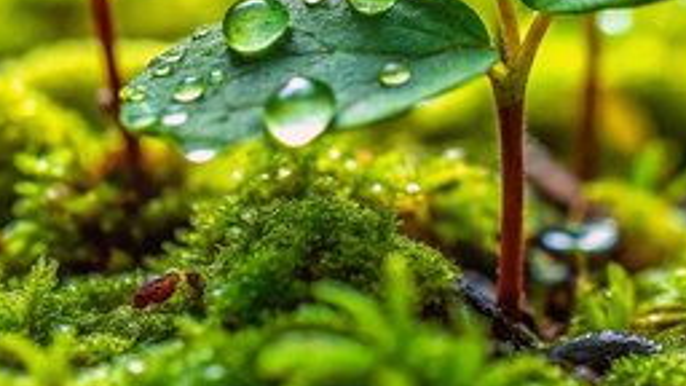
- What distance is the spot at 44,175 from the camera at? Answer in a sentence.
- Looking through the camera, the spot at 44,175 is about 5.5 inches away.
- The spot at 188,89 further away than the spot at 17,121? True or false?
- false
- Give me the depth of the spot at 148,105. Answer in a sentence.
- The spot at 148,105 lies at roughly 4.1 inches from the camera.
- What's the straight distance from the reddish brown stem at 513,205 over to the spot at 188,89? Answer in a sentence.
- Measured in 3D, the distance from the reddish brown stem at 513,205 to the spot at 188,89 is 0.9 inches.
